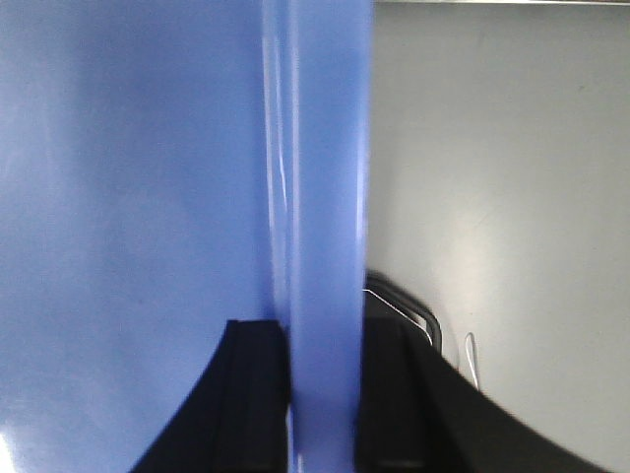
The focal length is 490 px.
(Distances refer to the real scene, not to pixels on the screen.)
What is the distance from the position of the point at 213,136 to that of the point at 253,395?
8.8 cm

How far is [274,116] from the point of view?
16.4 centimetres

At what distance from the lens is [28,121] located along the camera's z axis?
15.8 centimetres

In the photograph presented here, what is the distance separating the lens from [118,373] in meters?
0.180

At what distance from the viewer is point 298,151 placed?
9.3 centimetres

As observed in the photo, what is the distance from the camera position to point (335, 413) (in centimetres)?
9.7

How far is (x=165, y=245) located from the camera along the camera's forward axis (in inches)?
6.01

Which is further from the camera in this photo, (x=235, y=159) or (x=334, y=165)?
(x=235, y=159)

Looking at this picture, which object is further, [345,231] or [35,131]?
[35,131]

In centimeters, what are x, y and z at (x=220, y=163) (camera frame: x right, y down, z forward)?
(-3.0, -1.8, 15.5)

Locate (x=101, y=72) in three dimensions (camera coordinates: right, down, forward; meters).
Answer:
(-0.065, -0.046, 0.151)

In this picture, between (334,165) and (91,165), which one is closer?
(334,165)

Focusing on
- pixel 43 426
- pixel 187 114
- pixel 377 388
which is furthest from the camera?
pixel 43 426

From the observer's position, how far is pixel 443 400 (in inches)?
3.06

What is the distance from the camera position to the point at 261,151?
169mm

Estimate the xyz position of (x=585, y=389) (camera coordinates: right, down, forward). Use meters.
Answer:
(0.708, 0.442, 1.284)

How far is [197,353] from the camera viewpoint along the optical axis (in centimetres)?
17.8

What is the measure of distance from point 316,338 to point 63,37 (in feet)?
0.408

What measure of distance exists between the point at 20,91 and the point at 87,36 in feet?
0.095

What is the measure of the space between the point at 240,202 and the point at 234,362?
7.9cm

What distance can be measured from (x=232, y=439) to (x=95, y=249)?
0.347ft

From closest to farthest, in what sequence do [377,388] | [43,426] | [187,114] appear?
[377,388], [187,114], [43,426]

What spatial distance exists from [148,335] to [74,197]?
53 mm
